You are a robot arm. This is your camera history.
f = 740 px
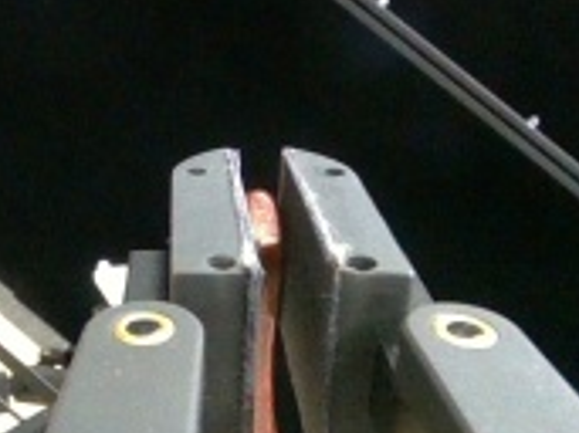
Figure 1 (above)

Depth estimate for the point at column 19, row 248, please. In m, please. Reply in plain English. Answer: The point at column 19, row 248 has a depth from the camera of 1.40 meters.
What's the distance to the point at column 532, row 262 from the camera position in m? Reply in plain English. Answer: The camera sees the point at column 532, row 262 at a depth of 1.34 meters.
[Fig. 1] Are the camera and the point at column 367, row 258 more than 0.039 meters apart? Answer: Yep.
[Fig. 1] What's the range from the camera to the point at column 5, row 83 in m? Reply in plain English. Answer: The estimated depth of the point at column 5, row 83 from the camera is 1.30 meters.
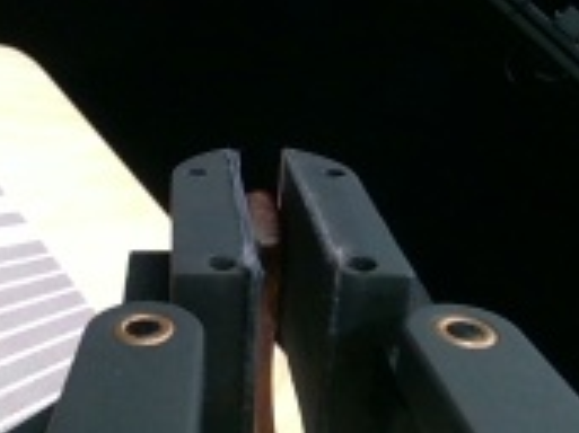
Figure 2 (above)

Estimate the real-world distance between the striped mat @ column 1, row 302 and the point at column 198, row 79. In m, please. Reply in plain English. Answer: The direct distance between the striped mat @ column 1, row 302 and the point at column 198, row 79 works out to 1.14 meters.
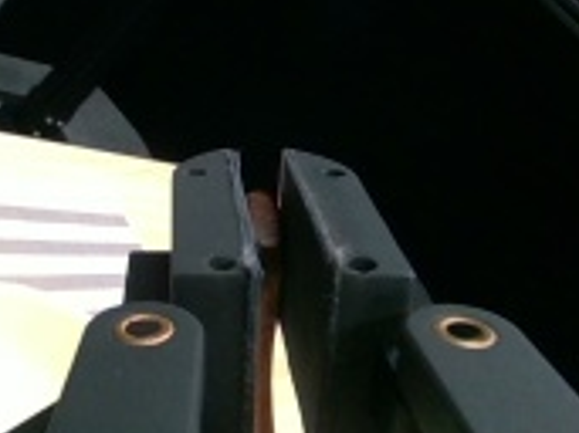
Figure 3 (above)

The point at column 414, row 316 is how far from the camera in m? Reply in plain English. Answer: The point at column 414, row 316 is at a depth of 0.07 meters.
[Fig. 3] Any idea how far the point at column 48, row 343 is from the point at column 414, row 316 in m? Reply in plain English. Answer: A straight line from the point at column 48, row 343 to the point at column 414, row 316 would be 0.20 meters long.
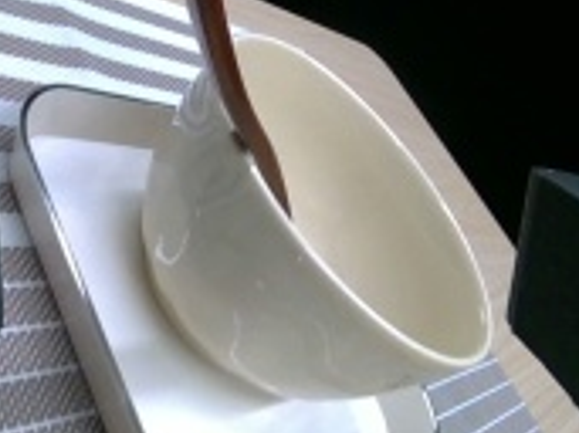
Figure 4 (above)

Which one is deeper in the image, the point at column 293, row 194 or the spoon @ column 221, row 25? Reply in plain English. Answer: Between the spoon @ column 221, row 25 and the point at column 293, row 194, the more distant from the lens is the point at column 293, row 194.
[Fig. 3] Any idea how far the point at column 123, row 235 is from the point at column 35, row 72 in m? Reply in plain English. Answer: Measured in 3D, the distance from the point at column 123, row 235 to the point at column 35, row 72 is 1.64 meters.
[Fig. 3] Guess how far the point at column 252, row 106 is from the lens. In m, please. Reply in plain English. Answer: By my estimate, the point at column 252, row 106 is 1.56 meters from the camera.
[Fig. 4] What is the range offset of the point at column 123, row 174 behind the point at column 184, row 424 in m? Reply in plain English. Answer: Relative to the point at column 184, row 424, the point at column 123, row 174 is further back by 0.04 meters.
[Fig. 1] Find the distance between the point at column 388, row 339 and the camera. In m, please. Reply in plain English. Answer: Along the camera's viewing axis, the point at column 388, row 339 is 0.08 meters out.
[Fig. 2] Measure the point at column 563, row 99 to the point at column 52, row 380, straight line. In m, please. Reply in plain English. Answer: Straight-line distance, the point at column 563, row 99 to the point at column 52, row 380: 1.09 meters.
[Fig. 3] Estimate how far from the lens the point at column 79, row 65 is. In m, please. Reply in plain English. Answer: The camera is separated from the point at column 79, row 65 by 1.57 meters.
